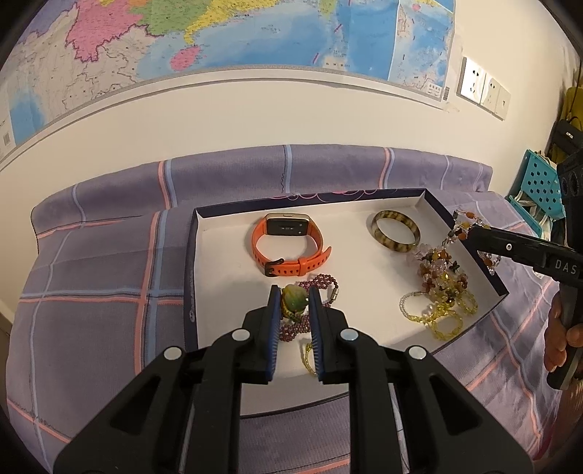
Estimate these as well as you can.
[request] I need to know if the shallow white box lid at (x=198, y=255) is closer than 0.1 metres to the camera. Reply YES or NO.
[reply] NO.
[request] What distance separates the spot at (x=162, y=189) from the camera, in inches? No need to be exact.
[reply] 10 inches.
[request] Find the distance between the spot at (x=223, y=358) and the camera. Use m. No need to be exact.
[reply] Estimated at 0.06 metres.
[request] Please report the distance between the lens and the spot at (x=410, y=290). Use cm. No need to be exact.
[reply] I'd say 19 centimetres.
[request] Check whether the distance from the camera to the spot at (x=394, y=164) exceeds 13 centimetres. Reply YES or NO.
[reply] YES.
